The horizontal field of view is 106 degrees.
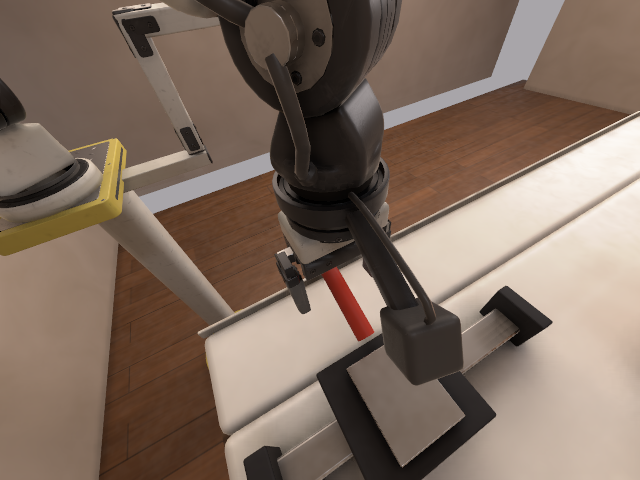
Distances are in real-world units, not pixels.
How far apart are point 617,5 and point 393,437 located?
394.2cm

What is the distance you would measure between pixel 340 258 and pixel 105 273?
75.49 inches

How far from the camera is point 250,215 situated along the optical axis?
1.875 meters

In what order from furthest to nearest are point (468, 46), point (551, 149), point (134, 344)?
point (468, 46) → point (551, 149) → point (134, 344)

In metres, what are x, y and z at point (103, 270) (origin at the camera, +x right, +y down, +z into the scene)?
(-1.355, 0.191, 1.503)

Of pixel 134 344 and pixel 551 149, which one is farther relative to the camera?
pixel 551 149

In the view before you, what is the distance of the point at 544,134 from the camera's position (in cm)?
223.3

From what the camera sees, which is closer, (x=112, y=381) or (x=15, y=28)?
(x=112, y=381)

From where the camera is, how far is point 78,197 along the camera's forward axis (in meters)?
0.358

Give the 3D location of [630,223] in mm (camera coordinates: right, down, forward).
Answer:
(484, -26, 375)

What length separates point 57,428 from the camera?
2.844ft

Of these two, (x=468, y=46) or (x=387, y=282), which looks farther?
(x=468, y=46)

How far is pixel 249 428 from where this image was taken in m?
0.251

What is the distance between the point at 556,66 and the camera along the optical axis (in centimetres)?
263.2

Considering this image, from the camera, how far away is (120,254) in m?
1.728

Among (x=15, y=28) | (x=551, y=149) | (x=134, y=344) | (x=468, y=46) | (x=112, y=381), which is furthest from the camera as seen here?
(x=468, y=46)

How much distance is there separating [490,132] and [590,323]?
2.723 meters

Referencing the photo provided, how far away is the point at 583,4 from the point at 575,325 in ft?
12.501

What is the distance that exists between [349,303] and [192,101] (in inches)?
92.08

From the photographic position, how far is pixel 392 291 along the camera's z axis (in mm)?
105

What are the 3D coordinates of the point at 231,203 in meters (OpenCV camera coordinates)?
(-0.737, -0.304, 2.000)

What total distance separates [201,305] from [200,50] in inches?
76.19

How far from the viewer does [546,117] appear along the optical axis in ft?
8.004
